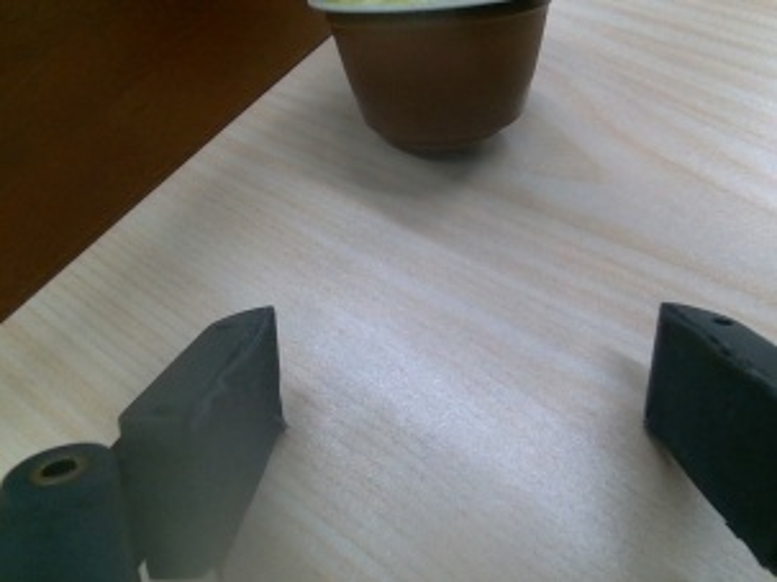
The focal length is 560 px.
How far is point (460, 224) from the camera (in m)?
0.128
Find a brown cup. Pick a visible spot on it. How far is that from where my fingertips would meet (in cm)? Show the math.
Where the fingertips would meet: at (461, 339), depth ≈ 11.2 cm
Brown cup: at (439, 65), depth ≈ 10.4 cm
Ahead = object depth - fingertip depth = 10.4 - 11.2 = -0.8 cm
Right of the fingertips ≈ -0.5 cm
Down from the fingertips ≈ -5.2 cm
Straight-line distance = √(ahead² + right² + down²) = √((-0.8)² + (-0.5)² + (-5.2)²) = 5.3 cm
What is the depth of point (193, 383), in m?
0.067
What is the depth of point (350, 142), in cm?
14.1
